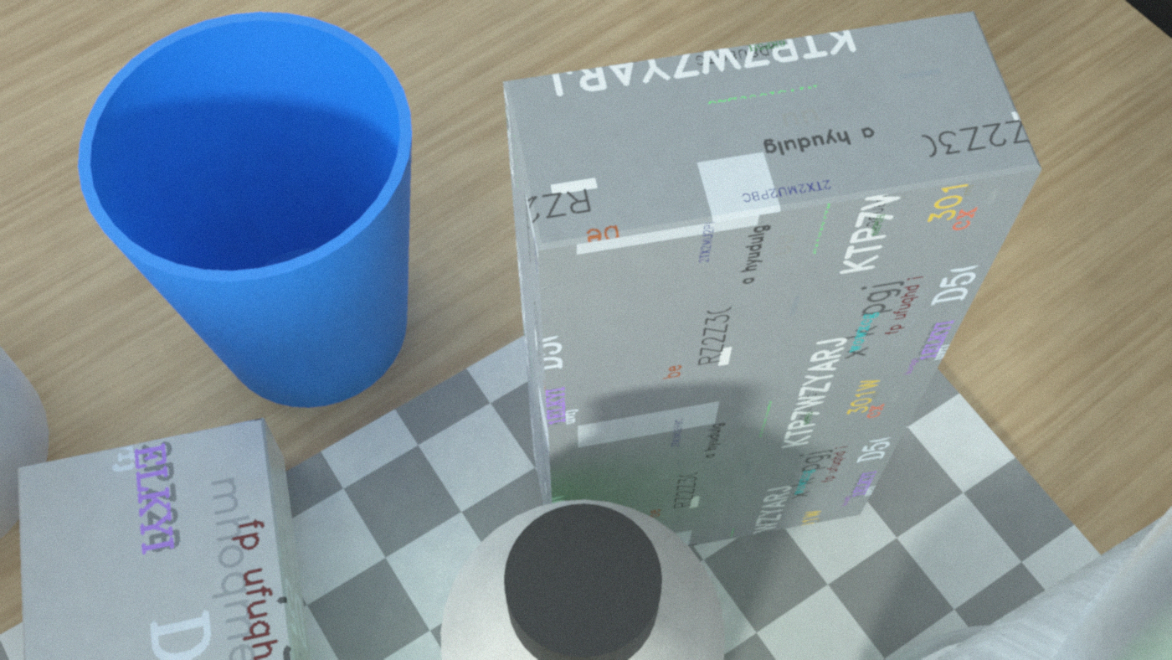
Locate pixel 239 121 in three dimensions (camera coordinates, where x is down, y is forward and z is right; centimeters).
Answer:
(-6.0, 38.2, -10.0)

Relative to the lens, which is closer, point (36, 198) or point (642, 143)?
point (642, 143)

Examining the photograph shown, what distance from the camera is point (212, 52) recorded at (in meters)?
0.360

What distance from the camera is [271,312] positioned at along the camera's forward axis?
33.7 centimetres

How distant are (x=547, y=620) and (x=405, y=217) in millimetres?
142

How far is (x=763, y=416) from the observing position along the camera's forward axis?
311 mm

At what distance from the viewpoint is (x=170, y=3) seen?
0.486 meters

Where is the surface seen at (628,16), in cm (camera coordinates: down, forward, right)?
(-11.4, 48.3, 1.5)

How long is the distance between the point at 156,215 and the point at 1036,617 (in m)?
0.254

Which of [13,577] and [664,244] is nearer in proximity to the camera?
[664,244]

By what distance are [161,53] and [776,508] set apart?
0.679ft

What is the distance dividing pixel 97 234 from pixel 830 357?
0.867ft

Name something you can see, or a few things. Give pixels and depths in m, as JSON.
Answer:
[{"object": "box", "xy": [753, 264], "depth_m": 0.246}]

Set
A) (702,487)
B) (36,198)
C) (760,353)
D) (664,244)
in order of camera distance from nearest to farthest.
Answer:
(664,244)
(760,353)
(702,487)
(36,198)

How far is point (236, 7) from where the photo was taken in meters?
0.485

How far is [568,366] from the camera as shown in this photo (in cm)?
26.8

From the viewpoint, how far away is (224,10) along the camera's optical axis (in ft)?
1.589

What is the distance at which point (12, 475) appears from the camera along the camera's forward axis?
1.249 ft
